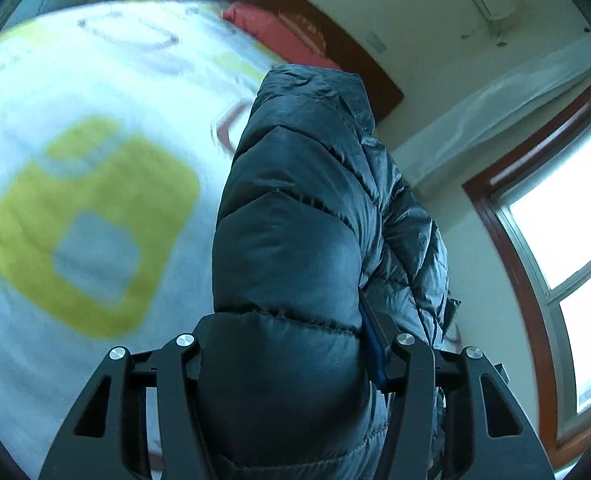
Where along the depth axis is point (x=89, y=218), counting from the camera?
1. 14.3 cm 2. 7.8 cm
1
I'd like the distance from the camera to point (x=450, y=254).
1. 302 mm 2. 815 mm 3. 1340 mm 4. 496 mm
2
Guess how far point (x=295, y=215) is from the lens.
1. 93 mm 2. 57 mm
1
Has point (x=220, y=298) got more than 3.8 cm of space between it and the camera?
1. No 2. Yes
2
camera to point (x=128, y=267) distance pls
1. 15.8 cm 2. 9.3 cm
1
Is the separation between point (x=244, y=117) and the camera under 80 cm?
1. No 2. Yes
2
